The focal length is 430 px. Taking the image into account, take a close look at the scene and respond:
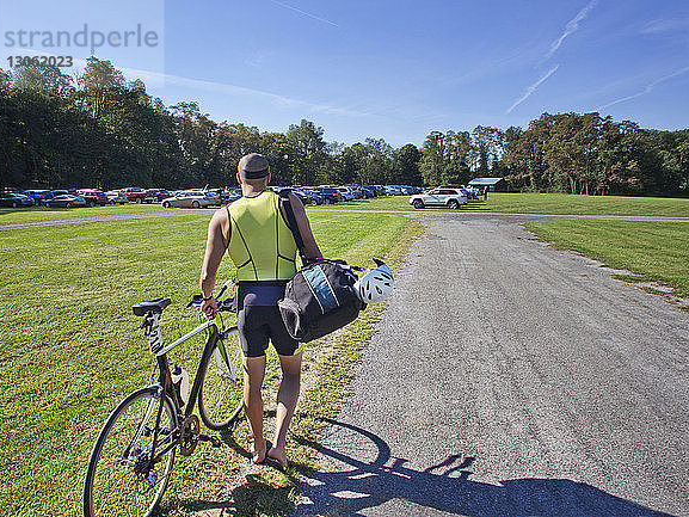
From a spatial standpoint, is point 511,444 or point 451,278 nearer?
point 511,444

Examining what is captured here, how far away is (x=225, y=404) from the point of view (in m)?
3.67

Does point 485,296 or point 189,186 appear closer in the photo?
point 485,296

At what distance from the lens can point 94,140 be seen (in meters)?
62.4

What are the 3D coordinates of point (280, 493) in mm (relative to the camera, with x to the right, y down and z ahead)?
(-408, 1486, 2705)

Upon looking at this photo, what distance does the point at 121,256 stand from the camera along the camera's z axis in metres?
11.3

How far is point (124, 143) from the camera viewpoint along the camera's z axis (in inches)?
2578

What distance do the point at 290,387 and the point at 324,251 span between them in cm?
930

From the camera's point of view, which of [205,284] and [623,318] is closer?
[205,284]

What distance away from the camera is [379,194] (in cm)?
7334

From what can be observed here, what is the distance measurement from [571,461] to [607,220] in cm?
2598

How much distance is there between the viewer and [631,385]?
428cm

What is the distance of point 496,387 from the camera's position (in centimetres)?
423

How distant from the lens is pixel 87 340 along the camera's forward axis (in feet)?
17.5

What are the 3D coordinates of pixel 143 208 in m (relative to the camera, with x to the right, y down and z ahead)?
(-17.00, -4.25, 36.24)

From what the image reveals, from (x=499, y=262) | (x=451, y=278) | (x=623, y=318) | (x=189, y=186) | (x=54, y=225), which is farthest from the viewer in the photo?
(x=189, y=186)

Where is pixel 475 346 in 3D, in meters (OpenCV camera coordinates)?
(1.62, 1.09, 5.29)

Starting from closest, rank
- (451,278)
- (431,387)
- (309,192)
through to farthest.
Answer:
(431,387) → (451,278) → (309,192)

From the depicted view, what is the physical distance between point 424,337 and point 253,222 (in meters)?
3.60

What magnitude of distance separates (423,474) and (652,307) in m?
6.31

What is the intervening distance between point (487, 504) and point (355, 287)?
1.57 m

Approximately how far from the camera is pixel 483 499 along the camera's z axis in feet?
8.78

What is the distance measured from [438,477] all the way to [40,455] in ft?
9.31
